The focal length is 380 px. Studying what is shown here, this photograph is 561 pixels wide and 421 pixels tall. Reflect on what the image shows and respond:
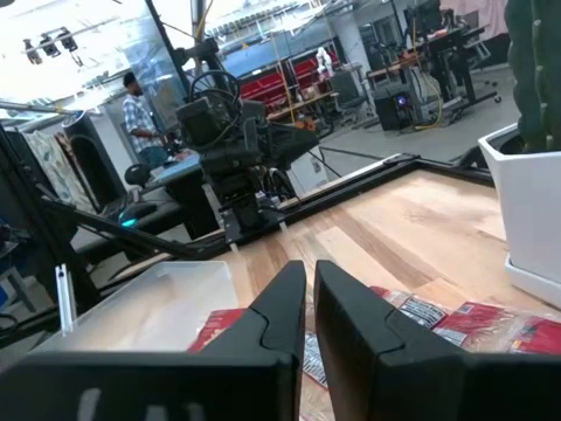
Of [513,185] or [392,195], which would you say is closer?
[513,185]

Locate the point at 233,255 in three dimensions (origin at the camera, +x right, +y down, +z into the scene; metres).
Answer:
(-0.095, 0.090, 0.757)

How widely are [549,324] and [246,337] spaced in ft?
1.040

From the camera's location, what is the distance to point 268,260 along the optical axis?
2.184ft

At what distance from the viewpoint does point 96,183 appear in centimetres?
161.6

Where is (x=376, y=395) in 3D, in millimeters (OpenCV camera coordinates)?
(17, 33, 66)

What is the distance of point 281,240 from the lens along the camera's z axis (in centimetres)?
73.7

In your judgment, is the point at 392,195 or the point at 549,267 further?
the point at 392,195

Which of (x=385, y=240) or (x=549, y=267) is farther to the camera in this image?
(x=385, y=240)

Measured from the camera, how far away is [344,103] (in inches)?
198.92

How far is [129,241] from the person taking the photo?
2.599 ft

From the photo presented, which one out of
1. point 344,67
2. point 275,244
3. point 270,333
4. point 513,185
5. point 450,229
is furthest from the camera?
point 344,67

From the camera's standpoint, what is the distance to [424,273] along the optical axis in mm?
442

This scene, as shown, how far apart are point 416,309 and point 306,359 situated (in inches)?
4.77

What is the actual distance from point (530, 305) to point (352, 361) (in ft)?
1.052

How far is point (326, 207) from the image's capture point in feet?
2.675

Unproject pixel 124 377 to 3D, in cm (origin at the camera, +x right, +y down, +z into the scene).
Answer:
(-1.4, 1.5, 3.3)

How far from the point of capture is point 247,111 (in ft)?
2.145

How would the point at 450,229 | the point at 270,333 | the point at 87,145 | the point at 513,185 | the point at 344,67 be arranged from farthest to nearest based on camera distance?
1. the point at 344,67
2. the point at 87,145
3. the point at 450,229
4. the point at 513,185
5. the point at 270,333

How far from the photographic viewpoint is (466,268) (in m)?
0.416

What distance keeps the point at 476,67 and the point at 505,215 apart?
4.780 metres

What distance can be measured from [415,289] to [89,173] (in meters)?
1.554

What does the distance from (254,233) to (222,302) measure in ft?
0.780
